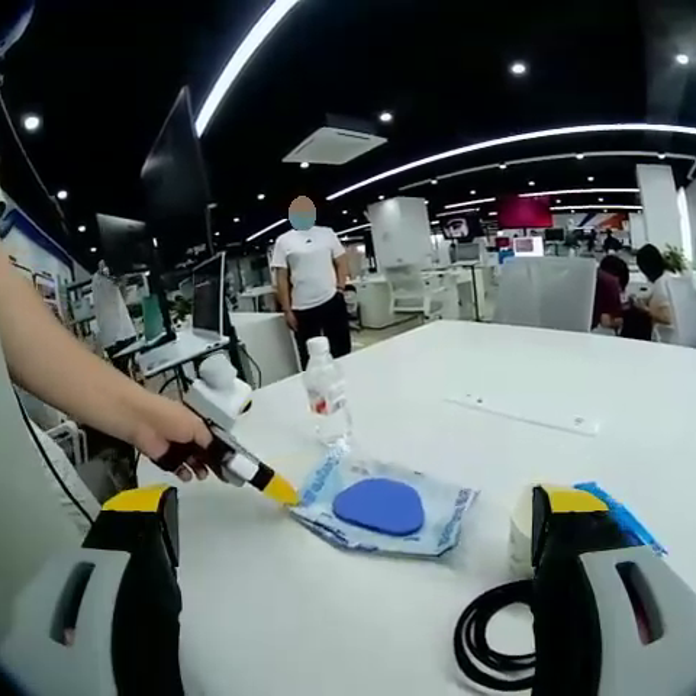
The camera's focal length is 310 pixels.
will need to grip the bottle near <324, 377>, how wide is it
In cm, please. 5.6 cm
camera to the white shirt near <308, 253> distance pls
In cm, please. 187.0 cm
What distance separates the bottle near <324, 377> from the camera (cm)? 45.5 cm
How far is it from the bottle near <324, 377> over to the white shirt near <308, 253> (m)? 1.581 m
